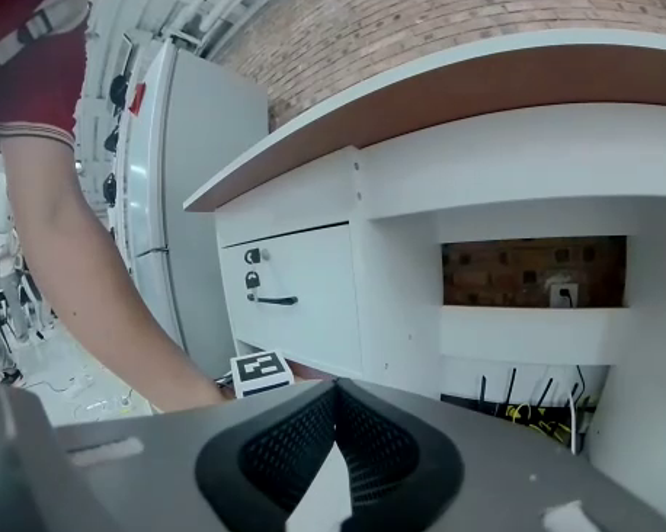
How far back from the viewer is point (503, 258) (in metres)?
0.550

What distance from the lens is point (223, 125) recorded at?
2.532 ft

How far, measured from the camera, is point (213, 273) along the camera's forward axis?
75.3cm

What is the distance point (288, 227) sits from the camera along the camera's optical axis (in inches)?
11.21

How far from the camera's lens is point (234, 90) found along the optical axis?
0.797m

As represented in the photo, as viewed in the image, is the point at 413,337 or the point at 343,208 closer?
the point at 343,208

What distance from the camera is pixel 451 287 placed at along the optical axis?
651 millimetres

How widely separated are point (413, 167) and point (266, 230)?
215 mm

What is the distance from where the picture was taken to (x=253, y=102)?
891 mm

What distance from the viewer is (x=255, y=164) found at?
0.772 feet

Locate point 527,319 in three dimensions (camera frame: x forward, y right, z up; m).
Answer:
(0.430, 0.487, -0.127)

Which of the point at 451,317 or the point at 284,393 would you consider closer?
the point at 284,393

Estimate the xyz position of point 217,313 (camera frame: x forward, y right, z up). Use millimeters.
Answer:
(758, -434, -173)

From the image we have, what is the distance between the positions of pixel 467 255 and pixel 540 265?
222 mm

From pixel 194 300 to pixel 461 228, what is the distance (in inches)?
34.40

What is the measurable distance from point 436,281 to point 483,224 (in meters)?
0.203

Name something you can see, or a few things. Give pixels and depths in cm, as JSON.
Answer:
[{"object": "handle", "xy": [287, 301], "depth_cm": 29.0}]

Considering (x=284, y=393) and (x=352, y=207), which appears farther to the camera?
(x=352, y=207)
